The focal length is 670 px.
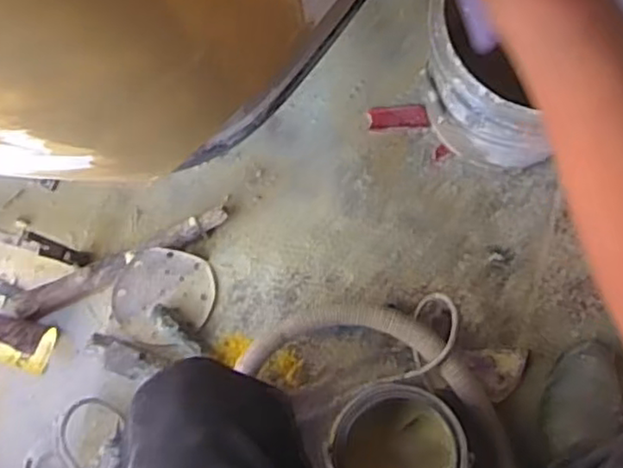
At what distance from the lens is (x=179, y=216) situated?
0.963 meters

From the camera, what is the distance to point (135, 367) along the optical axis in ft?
2.937

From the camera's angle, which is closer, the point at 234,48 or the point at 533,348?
the point at 234,48

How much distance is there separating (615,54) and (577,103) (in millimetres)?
31

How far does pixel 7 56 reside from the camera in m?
0.295

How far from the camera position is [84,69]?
322 mm

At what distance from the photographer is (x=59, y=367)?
37.36 inches

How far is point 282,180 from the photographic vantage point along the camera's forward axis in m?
0.983

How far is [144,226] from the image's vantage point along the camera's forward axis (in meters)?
0.984

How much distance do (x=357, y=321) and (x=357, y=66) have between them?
39.4cm

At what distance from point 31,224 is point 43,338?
0.169m

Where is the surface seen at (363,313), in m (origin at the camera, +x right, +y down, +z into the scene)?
(0.069, 0.104, 0.872)

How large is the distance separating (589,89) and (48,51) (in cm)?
25.5

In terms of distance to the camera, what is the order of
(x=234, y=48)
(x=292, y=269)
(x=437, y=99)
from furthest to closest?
1. (x=292, y=269)
2. (x=437, y=99)
3. (x=234, y=48)

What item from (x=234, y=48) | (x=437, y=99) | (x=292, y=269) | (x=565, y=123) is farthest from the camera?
(x=292, y=269)

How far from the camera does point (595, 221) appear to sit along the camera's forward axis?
0.348 meters

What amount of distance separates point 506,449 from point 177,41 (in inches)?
26.84

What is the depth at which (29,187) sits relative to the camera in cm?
98.3

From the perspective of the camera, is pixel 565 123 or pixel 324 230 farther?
pixel 324 230

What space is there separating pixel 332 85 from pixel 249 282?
31.8 centimetres

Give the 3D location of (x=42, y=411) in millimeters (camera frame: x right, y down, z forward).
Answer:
(-368, 243, 940)

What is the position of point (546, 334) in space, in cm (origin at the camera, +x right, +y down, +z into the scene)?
(32.5, 13.9, 91.3)

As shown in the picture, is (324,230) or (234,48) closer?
(234,48)
